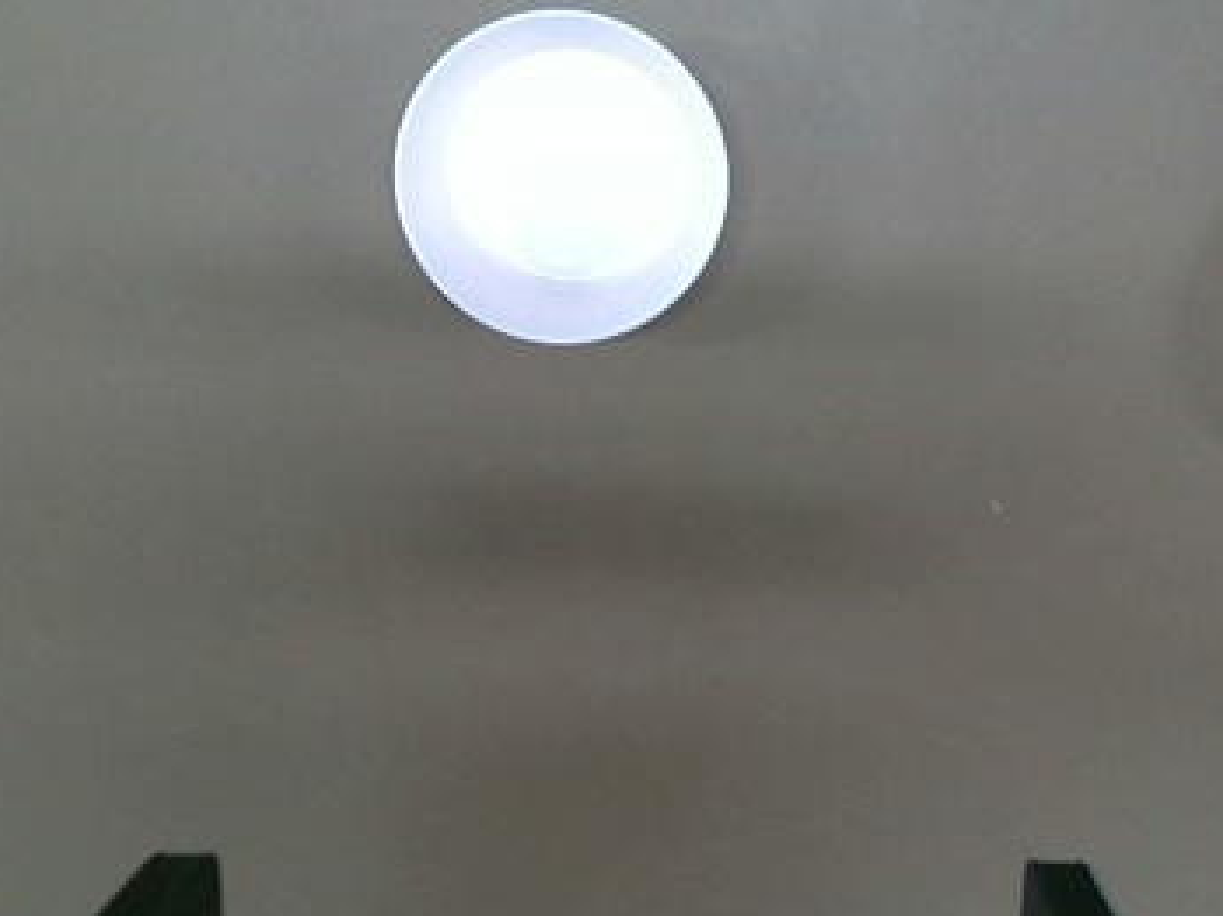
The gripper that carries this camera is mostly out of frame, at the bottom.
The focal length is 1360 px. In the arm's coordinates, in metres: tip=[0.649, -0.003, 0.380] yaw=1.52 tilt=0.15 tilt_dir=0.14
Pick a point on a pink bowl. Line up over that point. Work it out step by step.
Pink bowl: pixel (564, 176)
Going straight down, the gripper lands at: (658, 308)
Gap right in the image ≈ -0.037 m
Gap up in the image ≈ 0.051 m
Image right, in the arm's axes = (cos(yaw), sin(yaw)) = (cos(1.52), sin(1.52)) = (0.051, 0.999)
Image up, in the arm's axes = (-sin(yaw), cos(yaw)) = (-0.999, 0.051)
Move = gap right * image right + gap up * image up = -0.037 * (0.051, 0.999) + 0.051 * (-0.999, 0.051) = (-0.053, -0.034) m
Target = tip + move = (0.649, -0.003) + (-0.053, -0.034) = (0.596, -0.037) m
Length of the move = sqrt((-0.053)^2 + (-0.034)^2) = 0.063 m
Lined up to begin with (within 0.02 m)? 0.063 >= 0.02, so no
